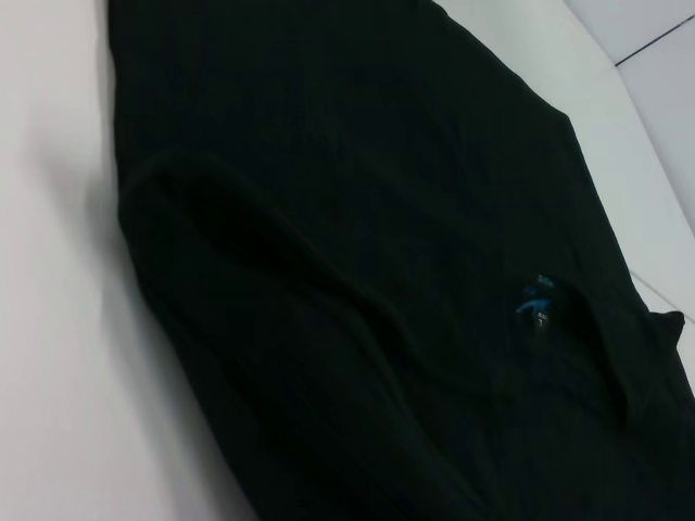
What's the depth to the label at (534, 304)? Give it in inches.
15.4
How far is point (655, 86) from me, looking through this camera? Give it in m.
1.027
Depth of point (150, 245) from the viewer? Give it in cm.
19.6
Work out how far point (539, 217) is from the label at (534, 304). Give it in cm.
10.4
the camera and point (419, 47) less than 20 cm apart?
no
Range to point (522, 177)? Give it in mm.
485
